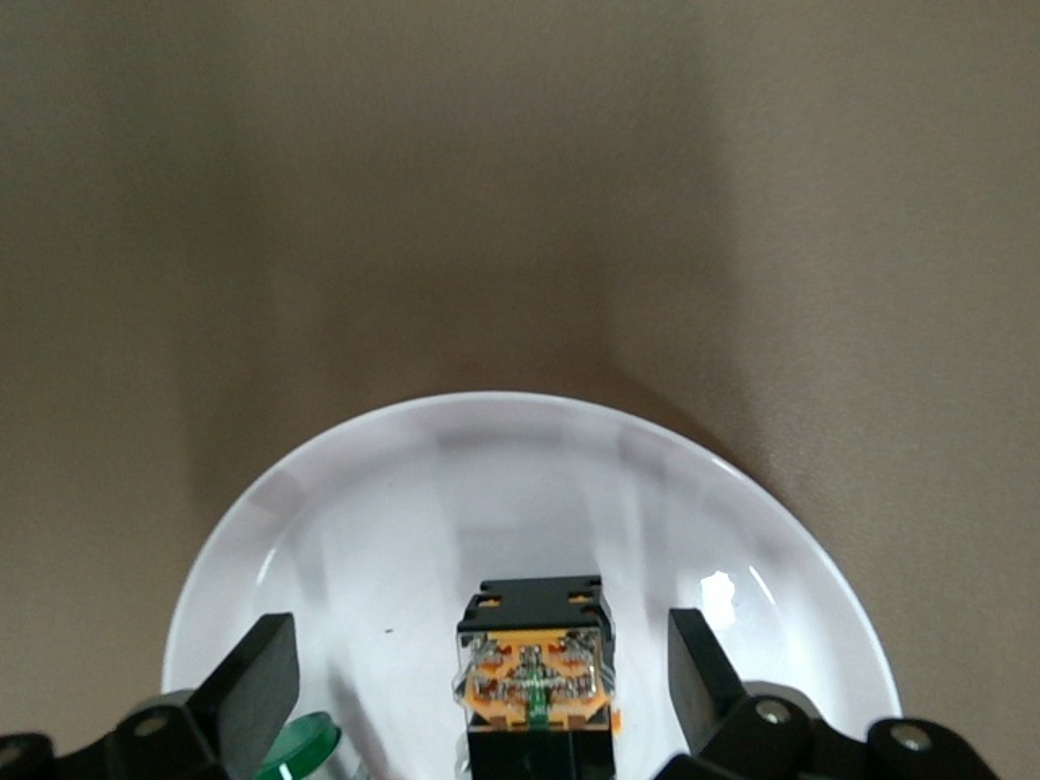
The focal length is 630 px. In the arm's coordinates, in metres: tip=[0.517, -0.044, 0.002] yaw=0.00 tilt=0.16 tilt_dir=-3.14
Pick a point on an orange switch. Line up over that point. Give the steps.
Orange switch: pixel (537, 673)
Going straight down, the gripper lands at: (482, 621)
Gap right in the picture ≈ 0.018 m
Gap up in the picture ≈ 0.003 m
Picture right, in the arm's axes = (cos(yaw), sin(yaw)) = (cos(0.00), sin(0.00)) = (1.000, 0.000)
Picture up, in the arm's axes = (-sin(yaw), cos(yaw)) = (0.000, 1.000)
Move = gap right × picture right + gap up × picture up = 0.018 × (1.000, 0.000) + 0.003 × (0.000, 1.000) = (0.018, 0.003) m
Target = tip + move = (0.517, -0.044) + (0.018, 0.003) = (0.535, -0.041) m
Distance to move = √(0.018² + 0.003²) = 0.018 m
Lined up before the move (within 0.02 m)? 0.018 < 0.02, so yes
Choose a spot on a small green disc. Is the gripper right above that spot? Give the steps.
Small green disc: pixel (293, 746)
Going straight down, the gripper lands at: (482, 621)
Gap right in the picture ≈ -0.045 m
Gap up in the picture ≈ -0.027 m
Picture right, in the arm's axes = (cos(yaw), sin(yaw)) = (cos(0.00), sin(0.00)) = (1.000, 0.000)
Picture up, in the arm's axes = (-sin(yaw), cos(yaw)) = (0.000, 1.000)
Move = gap right × picture right + gap up × picture up = -0.045 × (1.000, 0.000) + (-0.027) × (0.000, 1.000) = (-0.045, -0.027) m
Target = tip + move = (0.517, -0.044) + (-0.045, -0.027) = (0.472, -0.071) m
Distance to move = √((-0.045)² + (-0.027)²) = 0.052 m
Lined up (within 0.02 m)? 0.052 ≥ 0.02, so no
